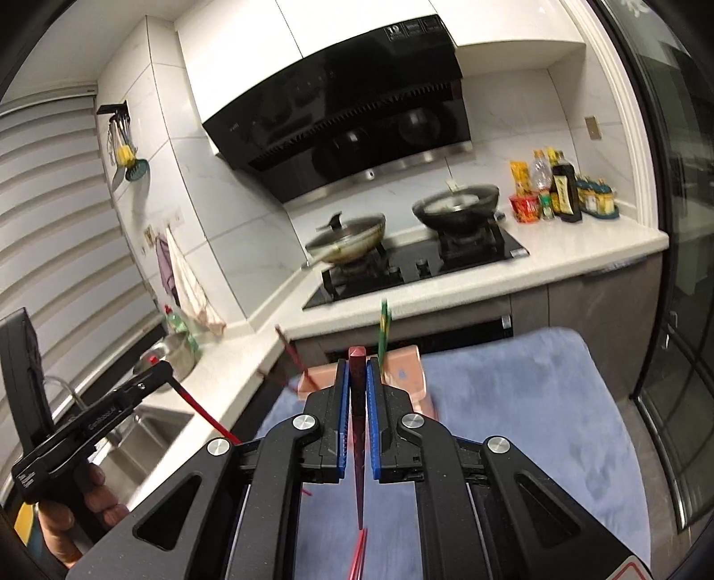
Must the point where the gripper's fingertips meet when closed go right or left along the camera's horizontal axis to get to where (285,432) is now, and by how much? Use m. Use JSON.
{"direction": "left", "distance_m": 0.022}

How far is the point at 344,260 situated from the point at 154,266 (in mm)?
783

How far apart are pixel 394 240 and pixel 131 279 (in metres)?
1.19

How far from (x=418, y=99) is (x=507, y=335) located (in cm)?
84.1

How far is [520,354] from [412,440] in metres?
0.50

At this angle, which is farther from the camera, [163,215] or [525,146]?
[525,146]

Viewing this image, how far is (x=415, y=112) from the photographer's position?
2.721 ft

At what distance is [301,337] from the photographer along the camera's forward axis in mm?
863

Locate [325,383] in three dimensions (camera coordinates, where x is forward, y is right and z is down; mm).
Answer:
(436, -55, 135)

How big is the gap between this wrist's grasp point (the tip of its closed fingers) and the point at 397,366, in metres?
0.29

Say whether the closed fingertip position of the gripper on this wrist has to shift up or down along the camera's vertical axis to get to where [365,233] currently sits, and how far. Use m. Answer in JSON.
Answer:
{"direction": "up", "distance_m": 0.260}

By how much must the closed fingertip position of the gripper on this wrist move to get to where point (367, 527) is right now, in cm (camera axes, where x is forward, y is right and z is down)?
(15.8, 1.1, 27.9)

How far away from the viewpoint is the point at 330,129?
882 millimetres

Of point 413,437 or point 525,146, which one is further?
point 525,146

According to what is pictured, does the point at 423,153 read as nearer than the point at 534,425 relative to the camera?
No

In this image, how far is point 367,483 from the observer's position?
35.8cm

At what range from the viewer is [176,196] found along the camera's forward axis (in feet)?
2.39

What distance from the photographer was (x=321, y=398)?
9.4cm

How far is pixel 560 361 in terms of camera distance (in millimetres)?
403

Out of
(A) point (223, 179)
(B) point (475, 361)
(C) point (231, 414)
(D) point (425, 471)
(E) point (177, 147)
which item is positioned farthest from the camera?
(A) point (223, 179)

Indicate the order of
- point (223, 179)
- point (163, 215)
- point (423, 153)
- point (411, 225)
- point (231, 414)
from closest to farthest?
point (231, 414), point (163, 215), point (223, 179), point (423, 153), point (411, 225)

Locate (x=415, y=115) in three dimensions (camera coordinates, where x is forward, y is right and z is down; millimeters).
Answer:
(839, 209, -680)

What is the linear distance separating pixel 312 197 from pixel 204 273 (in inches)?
23.46

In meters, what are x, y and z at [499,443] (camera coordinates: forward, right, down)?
(0.063, 0.039, 0.040)

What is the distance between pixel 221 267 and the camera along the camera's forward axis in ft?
2.71

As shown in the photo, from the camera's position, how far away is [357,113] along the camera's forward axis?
2.669ft

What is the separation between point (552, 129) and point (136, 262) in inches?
75.96
